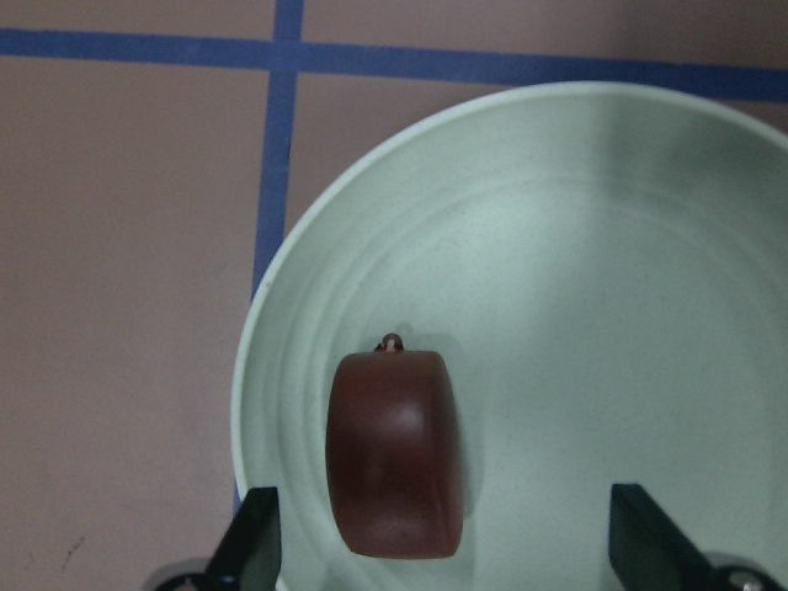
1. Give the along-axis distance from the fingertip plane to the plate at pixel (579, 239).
2.2 centimetres
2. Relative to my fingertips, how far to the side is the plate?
right by 4.4 centimetres
